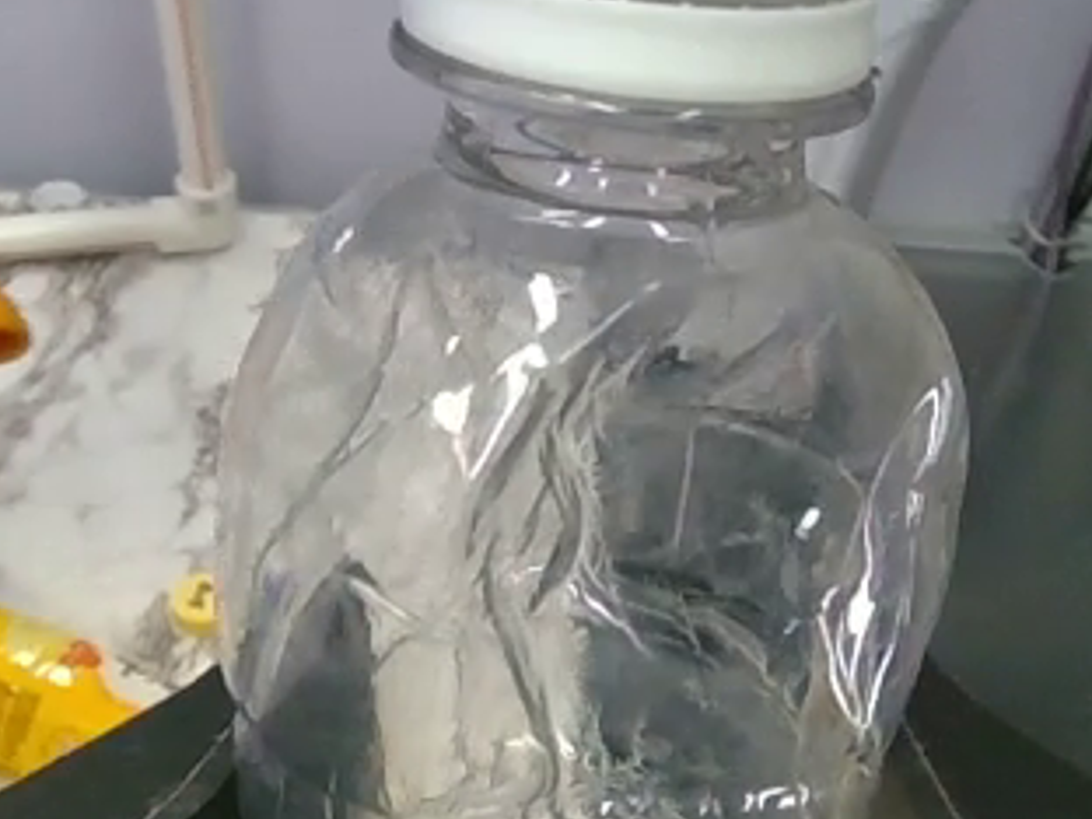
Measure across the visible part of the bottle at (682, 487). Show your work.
True size ≈ 5.2 cm
Endpoints: (226, 430), (952, 521)
Size in the image = √((952 - 226)² + (521 - 430)²) = 732 px
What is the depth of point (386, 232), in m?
0.09
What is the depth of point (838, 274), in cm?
9.2
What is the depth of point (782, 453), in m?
0.09
